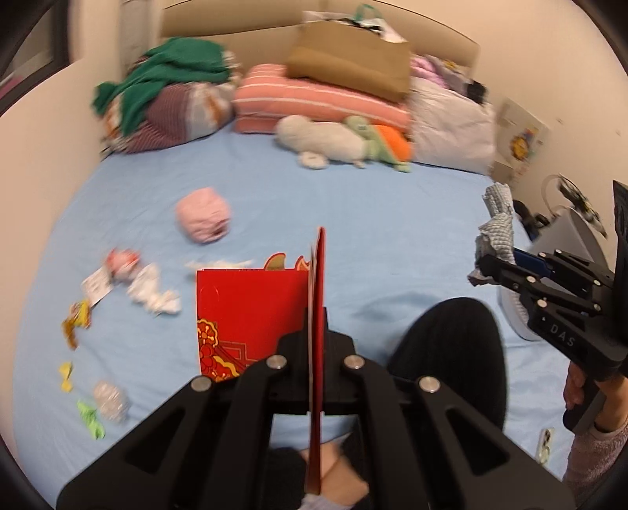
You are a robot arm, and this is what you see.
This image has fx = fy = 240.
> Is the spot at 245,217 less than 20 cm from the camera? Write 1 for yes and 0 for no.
0
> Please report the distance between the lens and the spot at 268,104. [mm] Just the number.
651
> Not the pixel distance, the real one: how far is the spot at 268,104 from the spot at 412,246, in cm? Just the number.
60.9
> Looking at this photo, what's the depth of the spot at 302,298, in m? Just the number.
0.132
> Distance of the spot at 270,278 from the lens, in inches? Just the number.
5.3
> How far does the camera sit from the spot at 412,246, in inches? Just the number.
21.5
